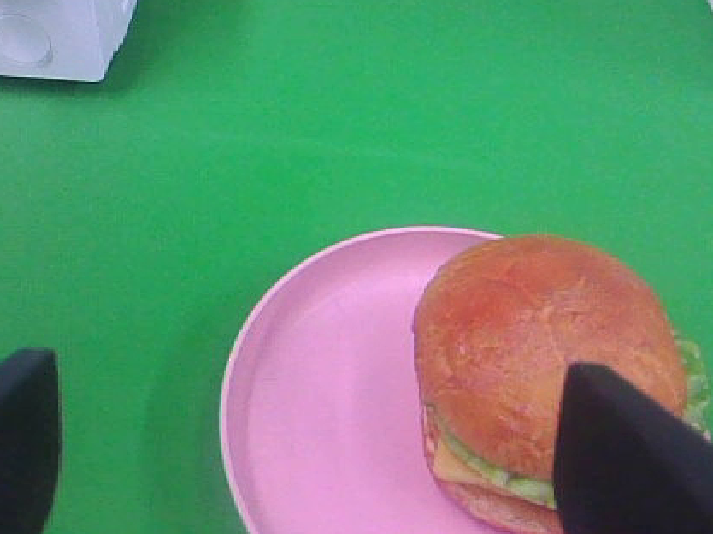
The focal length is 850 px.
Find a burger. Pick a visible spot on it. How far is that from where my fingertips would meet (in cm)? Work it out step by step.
Where the fingertips would meet: pixel (320, 413), depth: about 12.0 cm
Burger: pixel (541, 363), depth: about 30.8 cm
Forward = object depth - fingertip depth = 30.8 - 12.0 = 18.8 cm
Right of the fingertips: about 8.0 cm
Down from the fingertips: about 3.1 cm
Distance = sqrt(forward^2 + right^2 + down^2) = sqrt(18.8^2 + 8.0^2 + 3.1^2) = 20.7 cm
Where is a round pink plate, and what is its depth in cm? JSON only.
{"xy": [320, 447], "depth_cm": 37.4}
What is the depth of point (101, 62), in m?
0.519
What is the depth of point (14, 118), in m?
0.520
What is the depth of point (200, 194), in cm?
48.6
